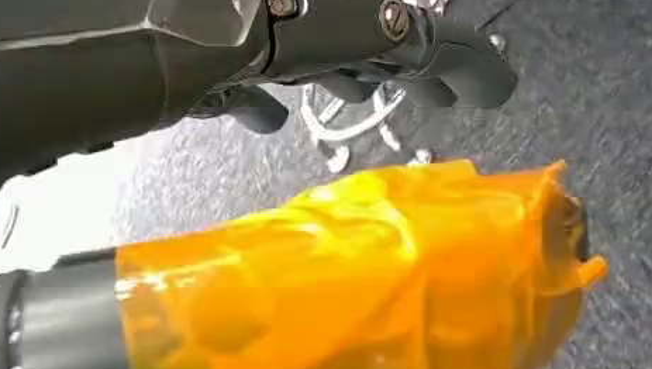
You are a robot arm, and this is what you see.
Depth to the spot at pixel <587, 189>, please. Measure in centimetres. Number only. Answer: 72.0
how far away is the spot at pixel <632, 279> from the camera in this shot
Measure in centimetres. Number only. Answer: 63.3
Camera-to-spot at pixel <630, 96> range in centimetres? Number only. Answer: 72.5
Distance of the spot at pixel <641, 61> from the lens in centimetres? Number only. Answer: 73.2
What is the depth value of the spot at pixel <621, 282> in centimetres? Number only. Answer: 64.1
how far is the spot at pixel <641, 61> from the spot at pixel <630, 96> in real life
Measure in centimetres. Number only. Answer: 4.7
